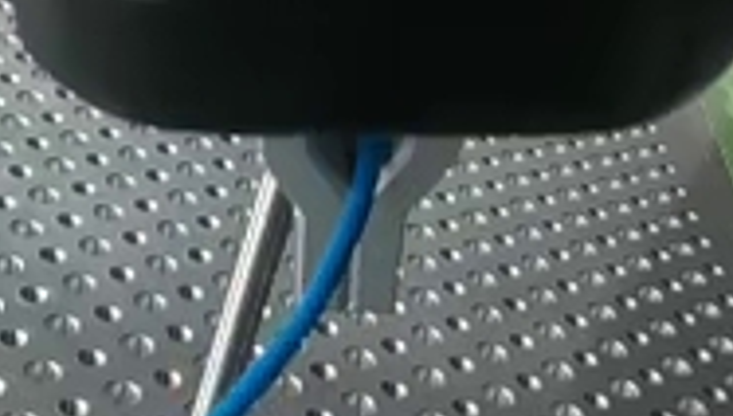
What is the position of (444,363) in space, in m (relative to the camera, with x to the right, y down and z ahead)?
(0.022, 0.044, 0.340)

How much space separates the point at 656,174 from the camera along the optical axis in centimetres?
50.3

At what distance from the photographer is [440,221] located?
414 mm

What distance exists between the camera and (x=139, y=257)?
0.338 metres

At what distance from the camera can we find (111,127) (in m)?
0.400

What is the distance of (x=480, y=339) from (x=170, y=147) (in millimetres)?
125

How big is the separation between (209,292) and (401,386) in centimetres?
6.0

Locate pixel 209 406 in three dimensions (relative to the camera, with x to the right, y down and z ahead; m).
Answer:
(-0.031, 0.039, 0.234)

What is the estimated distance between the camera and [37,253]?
324 mm

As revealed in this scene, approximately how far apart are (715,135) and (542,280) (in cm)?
20.2

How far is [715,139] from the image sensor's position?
55.9 centimetres

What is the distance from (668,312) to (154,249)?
0.174 meters

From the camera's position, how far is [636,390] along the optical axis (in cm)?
35.8

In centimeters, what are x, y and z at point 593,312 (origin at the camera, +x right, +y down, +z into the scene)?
(7.4, 3.4, 39.6)

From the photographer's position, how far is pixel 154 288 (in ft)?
1.072

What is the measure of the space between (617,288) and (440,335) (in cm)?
8.4

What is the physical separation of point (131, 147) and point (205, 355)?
4.26 inches

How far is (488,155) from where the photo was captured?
471 mm
